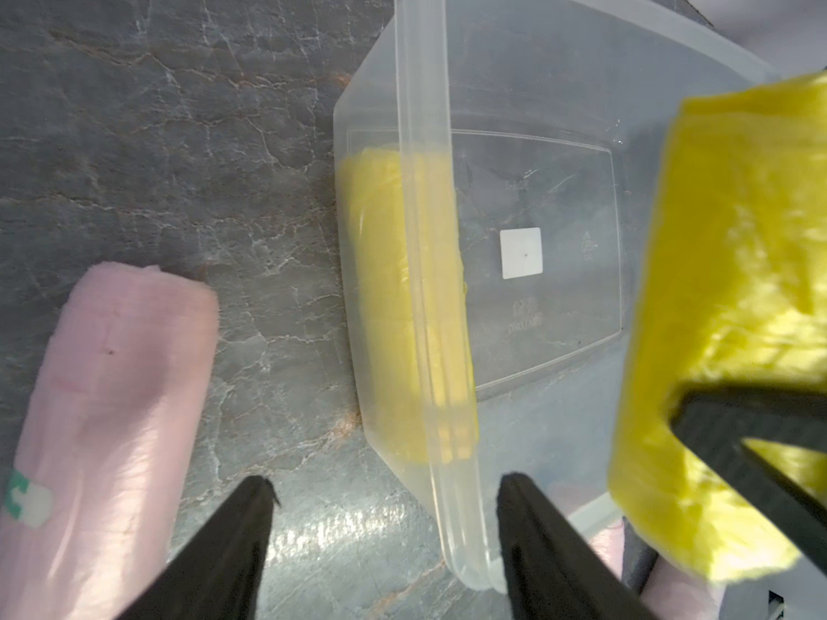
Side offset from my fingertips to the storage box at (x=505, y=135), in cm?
Right by 8.6 cm.
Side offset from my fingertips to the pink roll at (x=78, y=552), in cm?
Left by 8.3 cm.
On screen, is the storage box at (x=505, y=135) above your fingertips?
Yes.
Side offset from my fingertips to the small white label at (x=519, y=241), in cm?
Right by 9.9 cm.
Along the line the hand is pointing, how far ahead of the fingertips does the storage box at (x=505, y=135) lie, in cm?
20.3 cm.
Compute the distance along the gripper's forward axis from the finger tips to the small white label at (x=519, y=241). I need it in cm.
17.9 cm.
